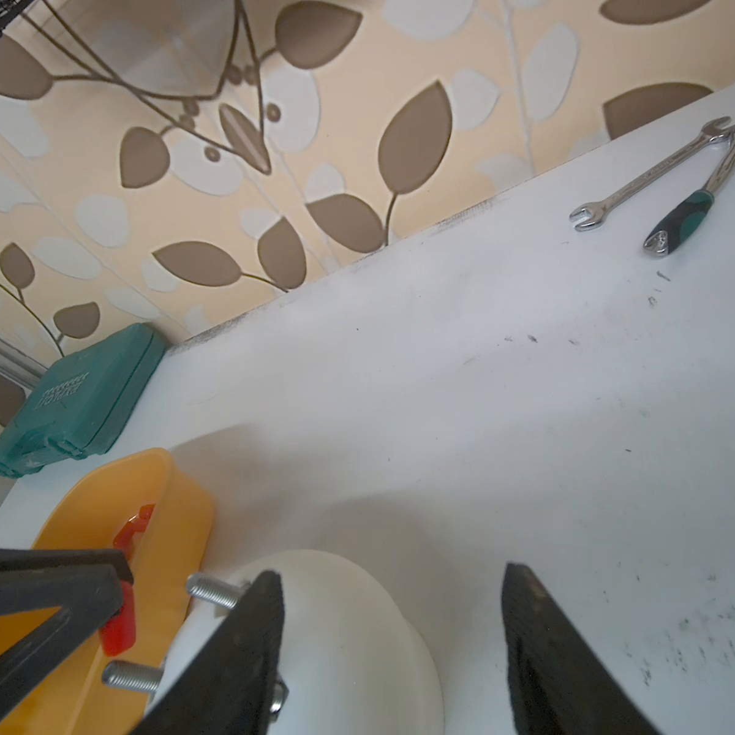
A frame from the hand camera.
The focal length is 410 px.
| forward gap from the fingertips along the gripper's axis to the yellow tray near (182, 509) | 18.9 centimeters |
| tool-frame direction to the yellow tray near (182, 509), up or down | down |
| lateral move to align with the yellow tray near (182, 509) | left 17.1 centimeters |
